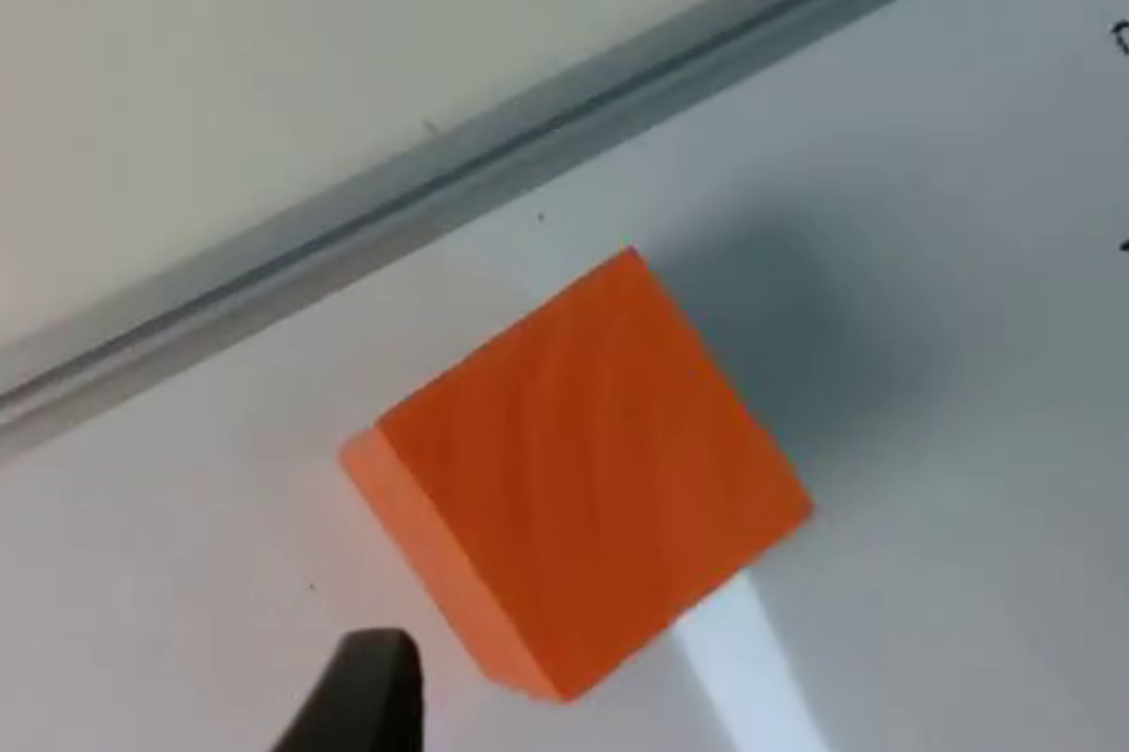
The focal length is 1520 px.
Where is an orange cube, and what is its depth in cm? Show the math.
Position in the image: (576, 477)
Opposite edges: (480, 347), (674, 620)
Apparent size = √((674 − 480)² + (620 − 347)²) = 335 px
Actual size ≈ 4.9 cm
Distance from the camera = focal length × actual size ÷ apparent size = 1520 × 4.9 ÷ 335 = 22.2 cm
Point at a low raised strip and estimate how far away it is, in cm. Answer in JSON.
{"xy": [437, 182], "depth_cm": 28.3}
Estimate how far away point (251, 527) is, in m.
0.263
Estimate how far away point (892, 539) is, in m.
0.290
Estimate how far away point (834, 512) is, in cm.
28.8
